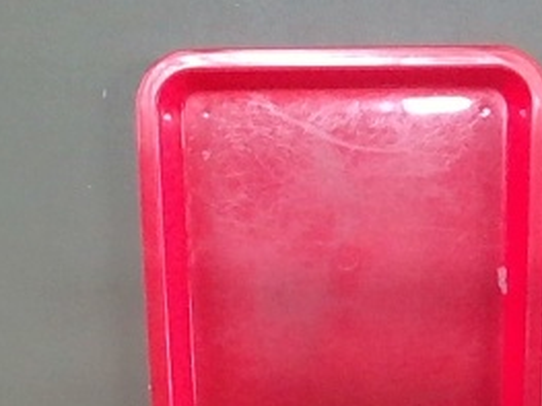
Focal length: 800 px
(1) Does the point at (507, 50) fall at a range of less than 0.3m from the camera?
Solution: no
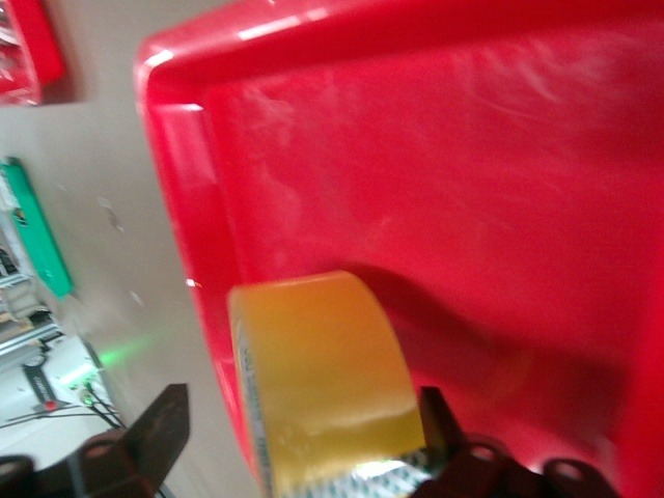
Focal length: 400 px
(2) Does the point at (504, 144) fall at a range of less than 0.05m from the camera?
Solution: no
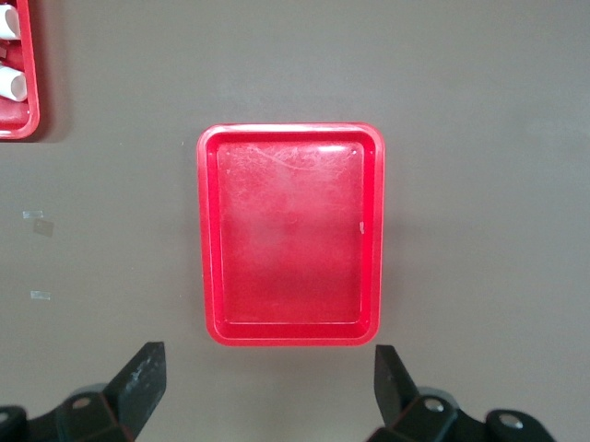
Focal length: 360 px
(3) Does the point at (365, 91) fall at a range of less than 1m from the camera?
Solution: yes
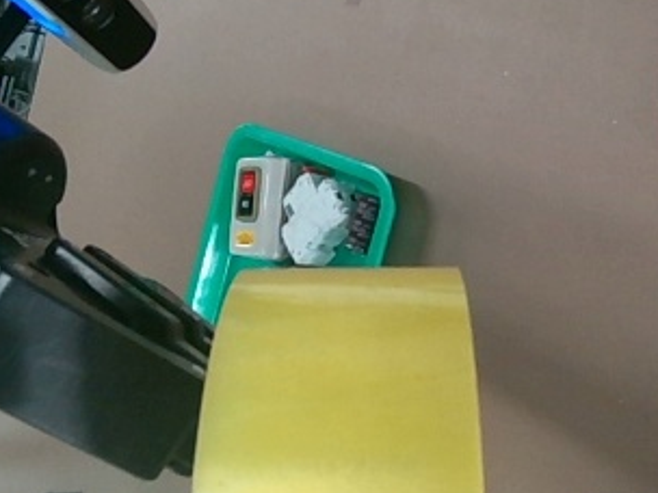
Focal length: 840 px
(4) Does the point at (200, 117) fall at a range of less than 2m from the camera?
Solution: yes
